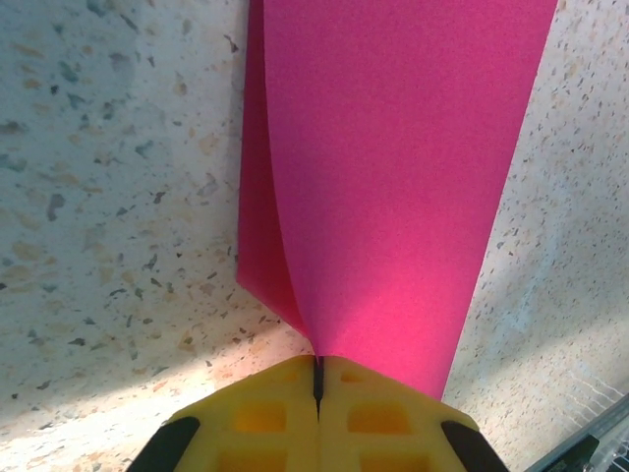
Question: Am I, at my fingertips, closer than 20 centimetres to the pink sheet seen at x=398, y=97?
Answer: yes

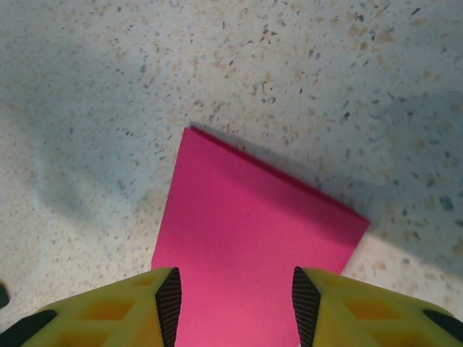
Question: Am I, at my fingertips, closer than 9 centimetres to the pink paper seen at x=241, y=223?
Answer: yes

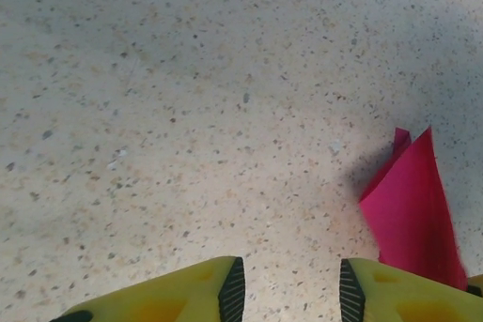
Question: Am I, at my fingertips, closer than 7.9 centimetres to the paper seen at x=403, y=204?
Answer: no

